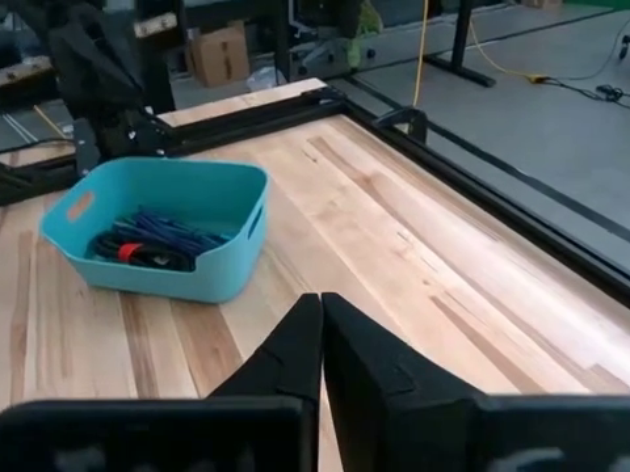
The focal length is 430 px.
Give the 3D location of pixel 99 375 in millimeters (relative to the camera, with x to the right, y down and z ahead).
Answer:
(-181, 117, 343)

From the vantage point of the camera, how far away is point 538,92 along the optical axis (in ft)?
9.41

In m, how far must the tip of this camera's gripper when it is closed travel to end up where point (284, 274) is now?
0.32

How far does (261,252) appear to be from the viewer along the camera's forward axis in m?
0.46

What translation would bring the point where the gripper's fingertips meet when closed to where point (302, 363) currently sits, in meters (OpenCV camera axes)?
(-0.005, 0.002, -0.042)

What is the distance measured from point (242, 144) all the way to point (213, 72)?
2718 millimetres

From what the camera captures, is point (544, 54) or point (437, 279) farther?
point (544, 54)

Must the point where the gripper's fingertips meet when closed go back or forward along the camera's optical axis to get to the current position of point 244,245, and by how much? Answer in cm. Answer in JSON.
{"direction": "forward", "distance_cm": 26.7}

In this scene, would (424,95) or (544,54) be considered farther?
(544,54)

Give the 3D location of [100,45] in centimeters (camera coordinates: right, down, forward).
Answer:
(-17.8, -15.9, 33.8)

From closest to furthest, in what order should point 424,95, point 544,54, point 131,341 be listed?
point 131,341
point 424,95
point 544,54

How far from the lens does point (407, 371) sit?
0.07 meters

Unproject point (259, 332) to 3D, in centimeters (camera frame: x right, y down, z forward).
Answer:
(-5.0, 8.6, 37.6)

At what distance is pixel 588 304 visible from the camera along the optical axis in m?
0.39

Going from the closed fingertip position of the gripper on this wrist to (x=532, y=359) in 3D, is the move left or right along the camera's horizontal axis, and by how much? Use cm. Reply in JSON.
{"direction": "right", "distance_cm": 16.9}

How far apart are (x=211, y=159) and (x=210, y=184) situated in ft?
0.59

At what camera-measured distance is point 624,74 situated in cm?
301.9

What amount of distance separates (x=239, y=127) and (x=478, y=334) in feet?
1.54

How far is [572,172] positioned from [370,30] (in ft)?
5.83

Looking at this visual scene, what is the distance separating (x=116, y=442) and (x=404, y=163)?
58.9 cm

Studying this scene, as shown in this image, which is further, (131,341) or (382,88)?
(382,88)

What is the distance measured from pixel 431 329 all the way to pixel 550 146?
2.32 meters

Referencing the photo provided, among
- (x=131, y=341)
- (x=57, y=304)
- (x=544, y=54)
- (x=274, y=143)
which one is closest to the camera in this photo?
(x=131, y=341)

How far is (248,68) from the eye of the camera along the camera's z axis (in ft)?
10.60

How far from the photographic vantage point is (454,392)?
6.0cm

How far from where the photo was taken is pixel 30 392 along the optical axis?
33.1cm

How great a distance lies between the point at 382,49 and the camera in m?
3.54
